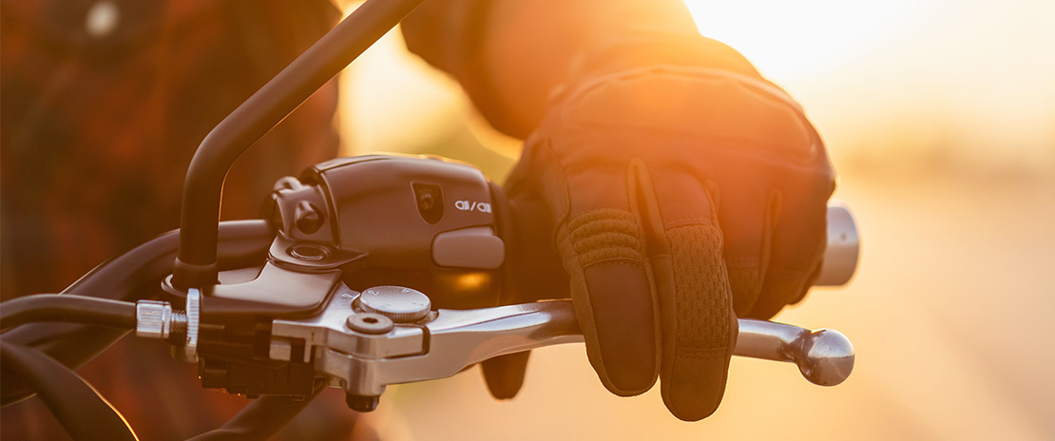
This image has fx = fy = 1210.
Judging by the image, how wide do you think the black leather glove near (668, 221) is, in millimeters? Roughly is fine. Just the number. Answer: 107
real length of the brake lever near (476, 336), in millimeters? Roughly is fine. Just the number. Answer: 162
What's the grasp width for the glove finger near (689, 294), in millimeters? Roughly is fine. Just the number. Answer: 21
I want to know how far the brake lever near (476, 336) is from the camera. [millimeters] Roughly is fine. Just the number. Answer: 345
